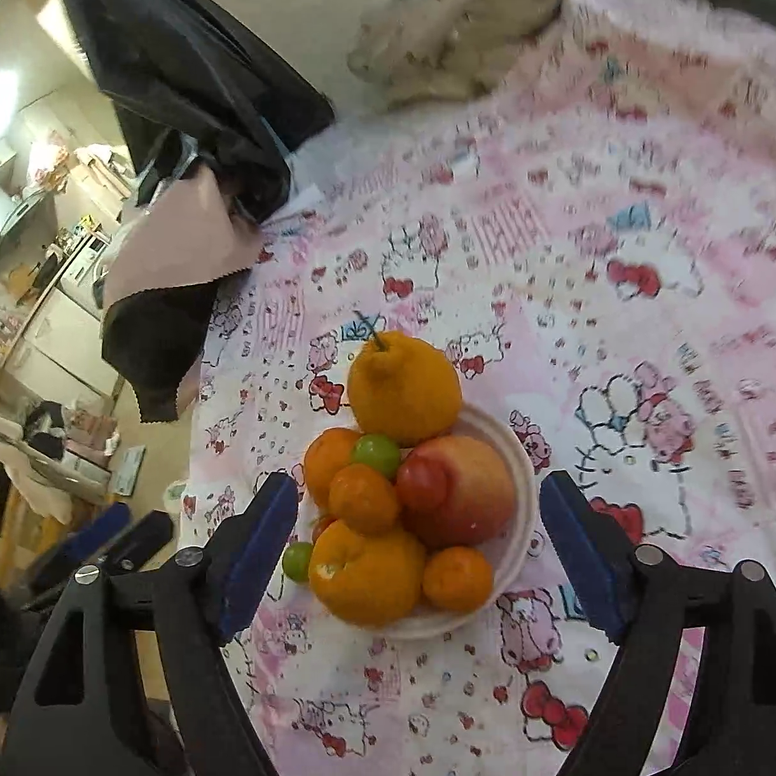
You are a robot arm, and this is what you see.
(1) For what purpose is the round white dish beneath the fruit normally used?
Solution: It is normally used to hold or serve food.
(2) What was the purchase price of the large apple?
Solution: The photo cannot show that.
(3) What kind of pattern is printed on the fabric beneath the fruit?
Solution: Cartoon cats with red bows
(4) Which has the larger depth value, the item at x=179, y=79 or the reddish apple at x=466, y=493?
Solution: item at x=179, y=79
(5) Grasp planning: width of the large stemmed citrus at x=406, y=393? Use millimeters.
Solution: 84
